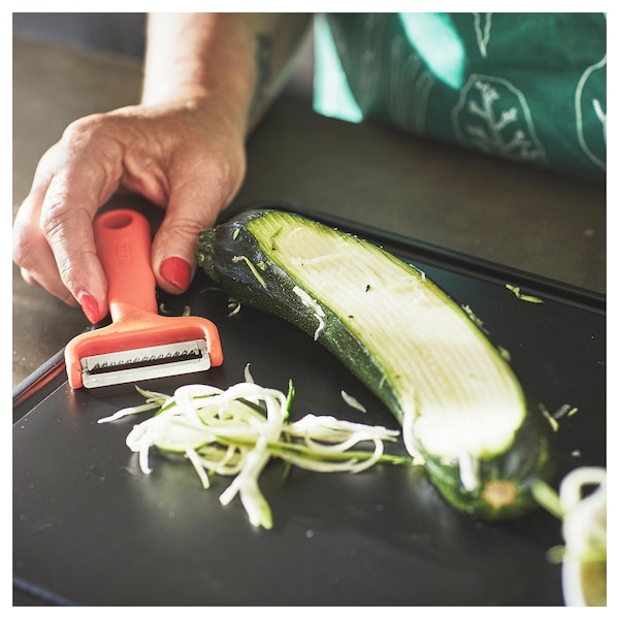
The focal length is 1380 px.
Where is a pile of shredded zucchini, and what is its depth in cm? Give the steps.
Location: (251, 436)
Edges: (99, 421), (405, 458)
Size in pixels = sqrt((405 - 99)**2 + (458 - 421)**2) = 308 px
True size ~ 13.1 cm
Distance = focal length * true size / size in pixels = 1380 * 13.1 / 308 = 58.7 cm
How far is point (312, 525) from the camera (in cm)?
55.4
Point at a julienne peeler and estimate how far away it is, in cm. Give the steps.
Location: (137, 318)
Edges: (115, 210), (148, 378)
Size in pixels = sqrt((148 - 115)**2 + (378 - 210)**2) = 171 px
True size ~ 7.8 cm
Distance = focal length * true size / size in pixels = 1380 * 7.8 / 171 = 62.9 cm
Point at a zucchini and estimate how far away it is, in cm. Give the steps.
Location: (395, 352)
Edges: (237, 216), (547, 479)
Size in pixels = sqrt((547 - 237)**2 + (479 - 216)**2) = 407 px
True size ~ 17.6 cm
Distance = focal length * true size / size in pixels = 1380 * 17.6 / 407 = 59.7 cm
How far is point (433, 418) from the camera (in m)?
0.566
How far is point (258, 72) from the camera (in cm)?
84.2
